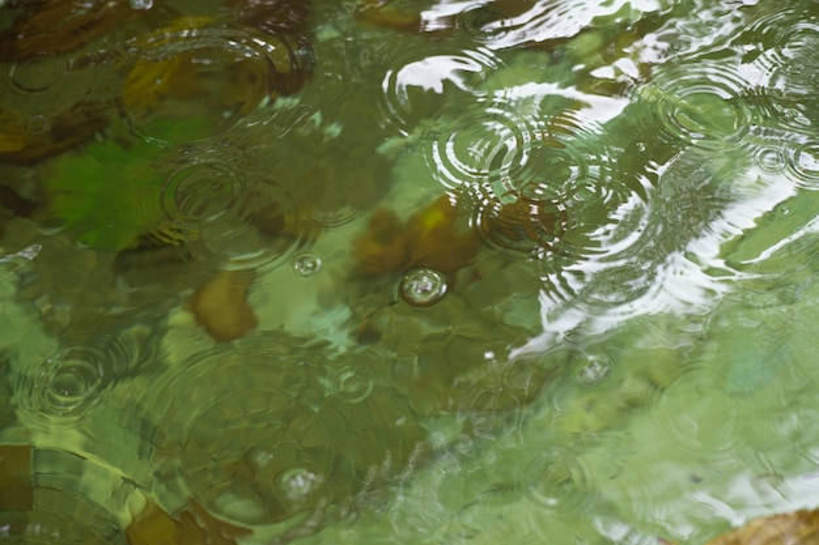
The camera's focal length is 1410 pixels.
In the real world, how wide is the air bubble on water @ <423, 286>?
Options: 12 millimetres | 23 millimetres | 46 millimetres | 6 millimetres
23 millimetres
Actual length of the submerged leaf @ <107, 192>, please.
Options: 173 millimetres | 98 millimetres
98 millimetres
